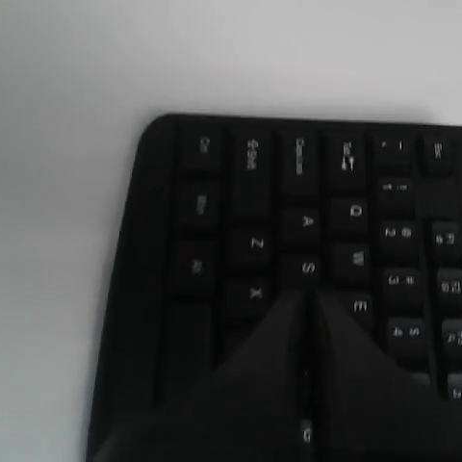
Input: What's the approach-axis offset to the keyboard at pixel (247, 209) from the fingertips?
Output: About 6.6 cm
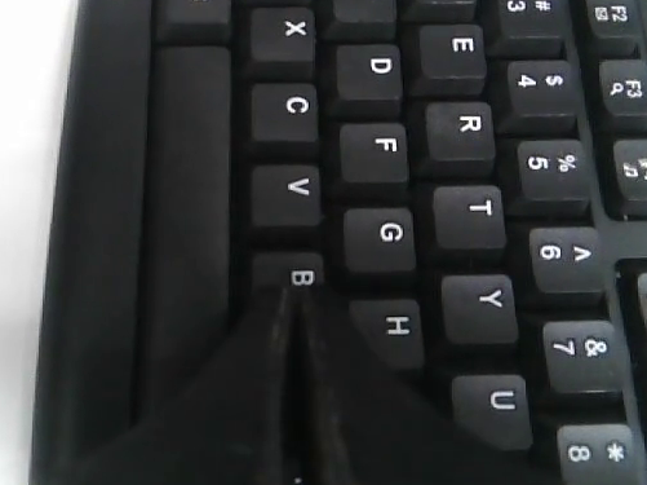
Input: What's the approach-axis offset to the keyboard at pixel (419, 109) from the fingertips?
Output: About 3.6 cm
